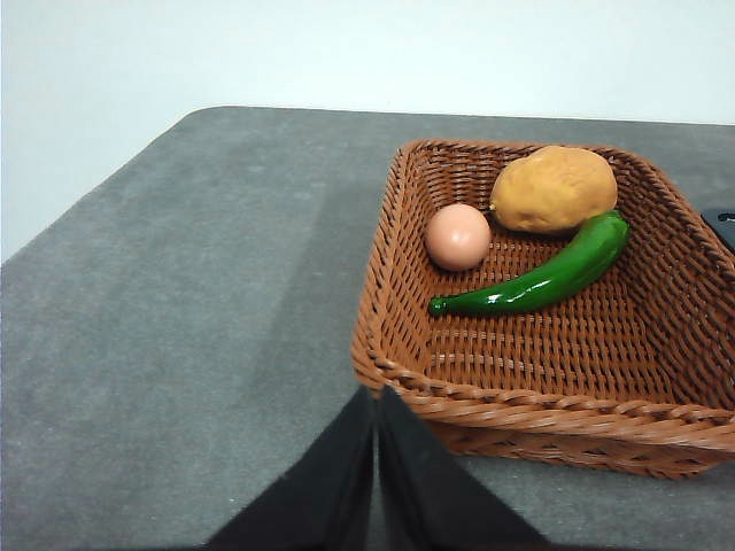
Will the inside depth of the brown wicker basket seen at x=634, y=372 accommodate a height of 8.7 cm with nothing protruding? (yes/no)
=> No.
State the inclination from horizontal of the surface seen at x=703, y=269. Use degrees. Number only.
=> 67
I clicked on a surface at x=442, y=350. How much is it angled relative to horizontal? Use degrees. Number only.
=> 3
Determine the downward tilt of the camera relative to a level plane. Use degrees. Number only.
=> 33
